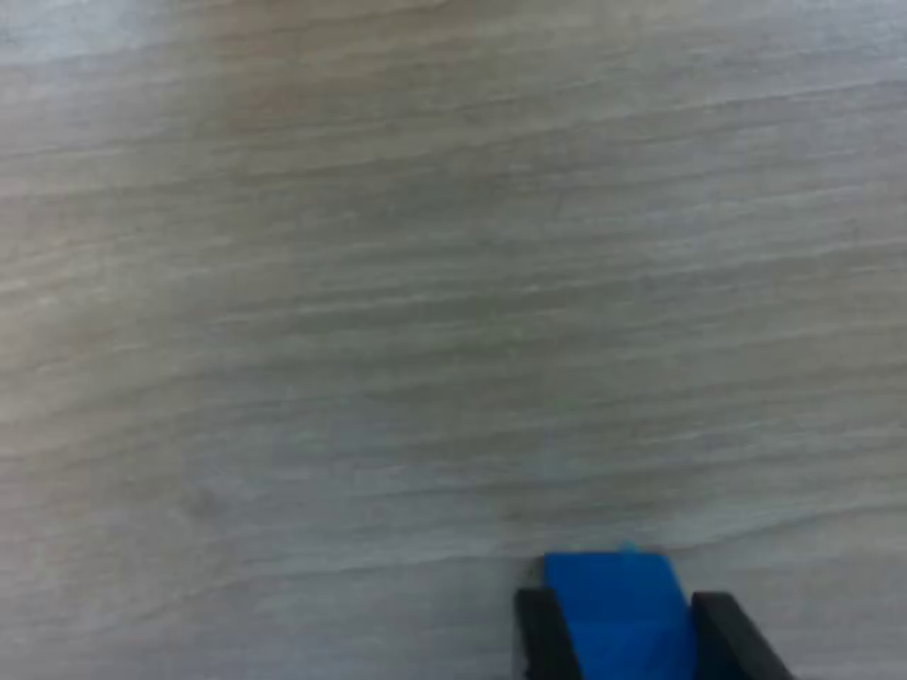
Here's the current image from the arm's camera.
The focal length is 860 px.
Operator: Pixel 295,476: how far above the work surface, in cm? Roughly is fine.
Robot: roughly 0 centimeters
